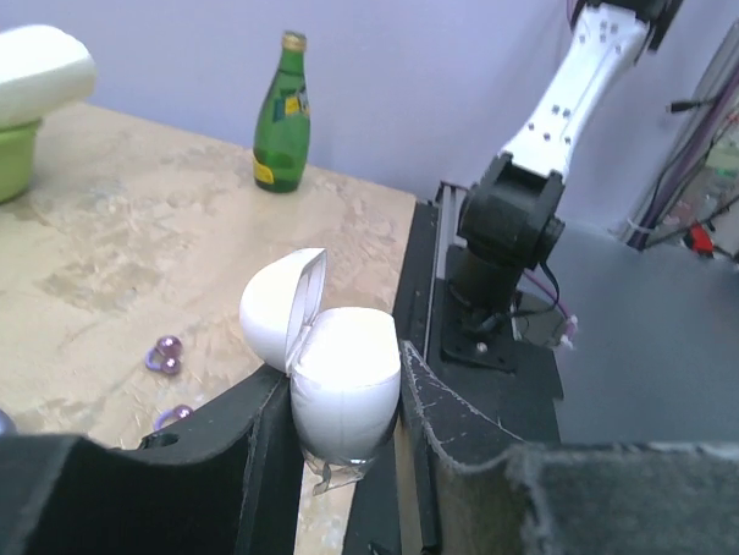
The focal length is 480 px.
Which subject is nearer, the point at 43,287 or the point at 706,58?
the point at 43,287

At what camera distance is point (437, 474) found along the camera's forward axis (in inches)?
2.52

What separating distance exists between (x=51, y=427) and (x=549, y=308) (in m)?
0.46

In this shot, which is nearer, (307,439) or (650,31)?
(307,439)

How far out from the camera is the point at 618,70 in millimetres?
439

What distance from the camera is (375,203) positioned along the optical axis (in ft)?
2.15

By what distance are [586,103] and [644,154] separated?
30.3 centimetres

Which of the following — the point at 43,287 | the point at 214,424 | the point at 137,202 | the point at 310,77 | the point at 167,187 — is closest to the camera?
the point at 214,424

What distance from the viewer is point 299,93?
0.56 metres

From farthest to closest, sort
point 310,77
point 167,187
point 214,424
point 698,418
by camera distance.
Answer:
1. point 310,77
2. point 167,187
3. point 698,418
4. point 214,424

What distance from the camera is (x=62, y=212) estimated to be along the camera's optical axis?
0.49 m

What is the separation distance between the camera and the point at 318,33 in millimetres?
647

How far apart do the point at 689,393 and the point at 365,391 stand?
0.48m

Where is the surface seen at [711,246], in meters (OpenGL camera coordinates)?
(0.536, 0.049, -0.729)

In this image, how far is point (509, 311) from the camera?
481mm

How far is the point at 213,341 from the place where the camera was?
389 mm

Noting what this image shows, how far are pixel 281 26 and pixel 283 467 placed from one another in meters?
0.68

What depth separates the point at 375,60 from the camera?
654 millimetres

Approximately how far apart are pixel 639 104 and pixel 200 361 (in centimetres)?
63.1

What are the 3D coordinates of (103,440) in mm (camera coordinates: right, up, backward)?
(-169, -103, -302)

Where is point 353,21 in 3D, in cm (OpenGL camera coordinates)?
(-2.1, 34.1, -63.1)

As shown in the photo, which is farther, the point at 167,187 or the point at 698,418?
the point at 167,187

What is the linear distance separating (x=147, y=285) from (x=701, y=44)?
69.6cm
